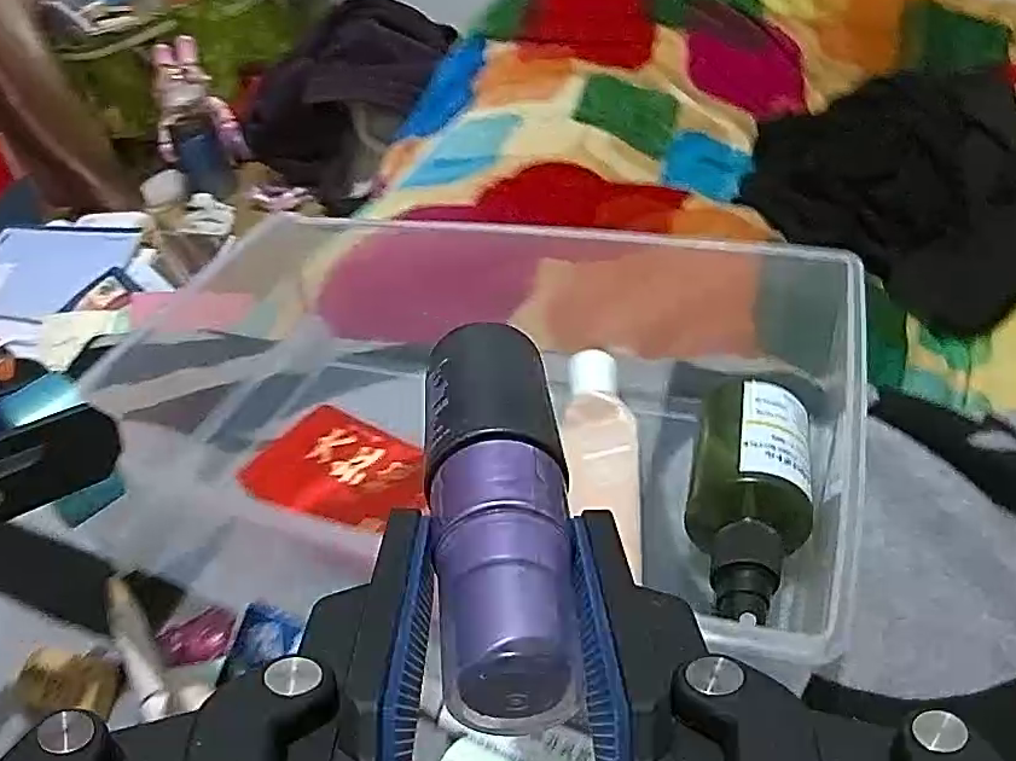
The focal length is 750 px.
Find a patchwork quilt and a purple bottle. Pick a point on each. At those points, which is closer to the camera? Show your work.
Patchwork quilt: pixel (616, 81), depth: about 72.0 cm
Purple bottle: pixel (495, 478), depth: about 11.5 cm
Comparison: 11.5 < 72.0
Closer to the camera: purple bottle
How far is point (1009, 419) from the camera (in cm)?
25.8
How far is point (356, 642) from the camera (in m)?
0.085
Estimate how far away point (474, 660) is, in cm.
9.6
